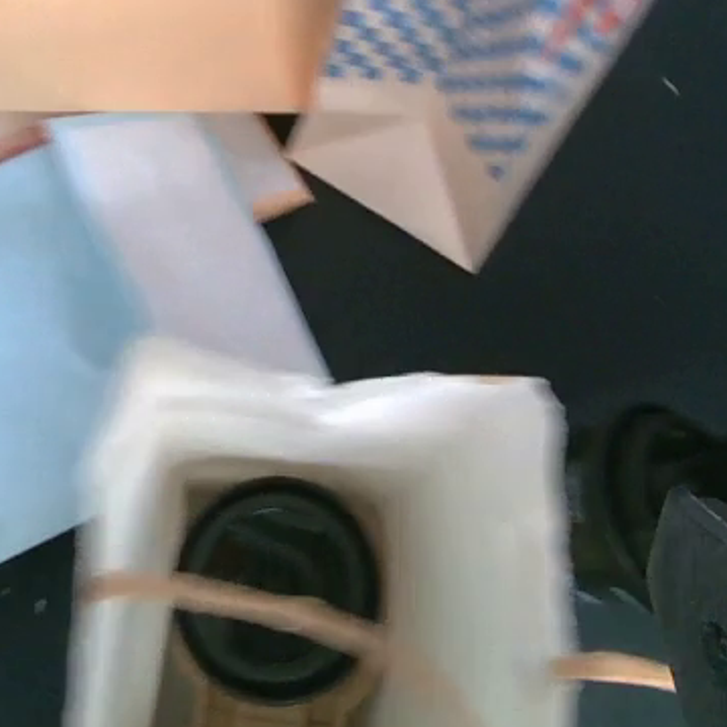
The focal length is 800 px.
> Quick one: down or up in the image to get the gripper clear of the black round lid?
up
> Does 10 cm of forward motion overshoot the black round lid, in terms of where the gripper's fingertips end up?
No.
